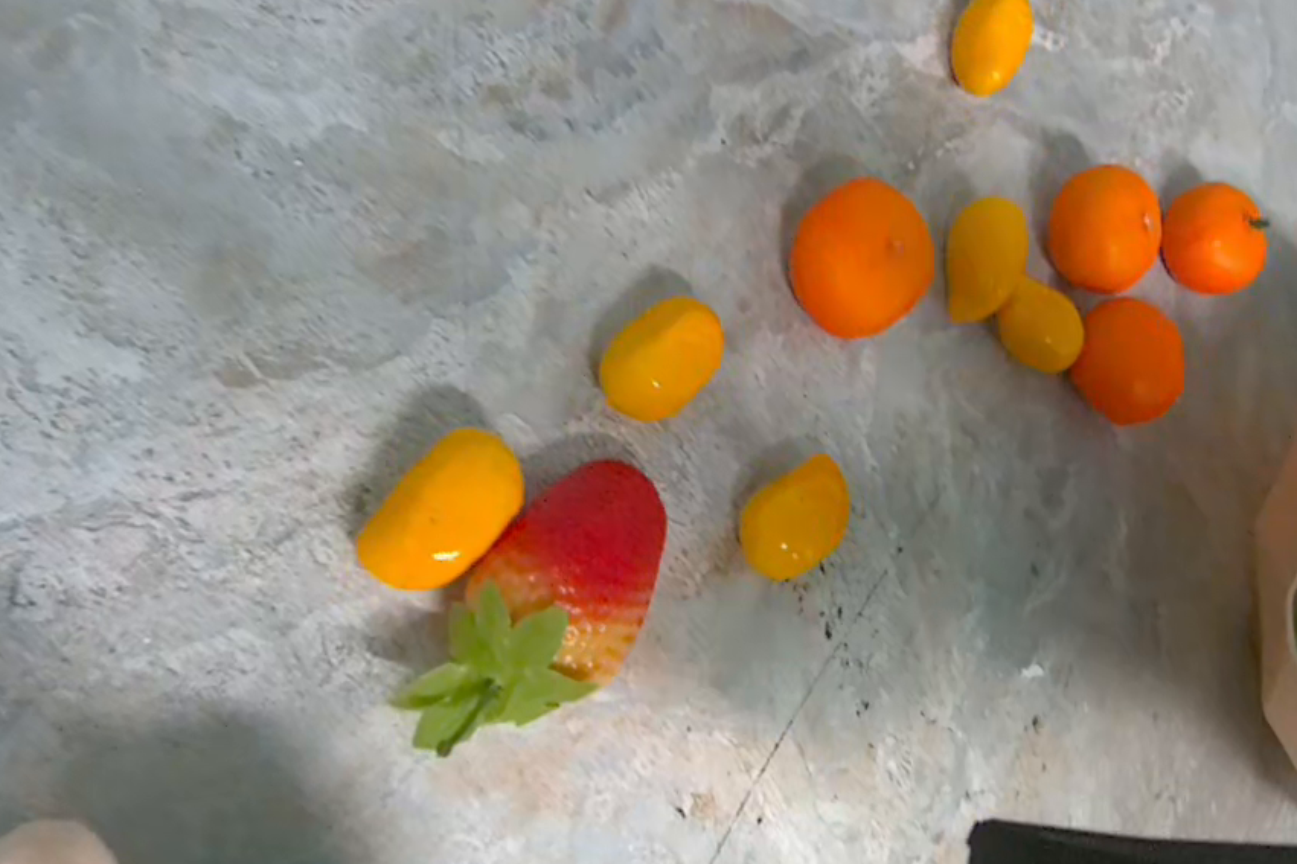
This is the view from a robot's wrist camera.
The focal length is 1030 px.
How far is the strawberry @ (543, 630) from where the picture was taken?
about 8.7 inches
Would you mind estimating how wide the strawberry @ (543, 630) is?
about 1.5 inches
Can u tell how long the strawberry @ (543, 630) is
about 2.6 inches
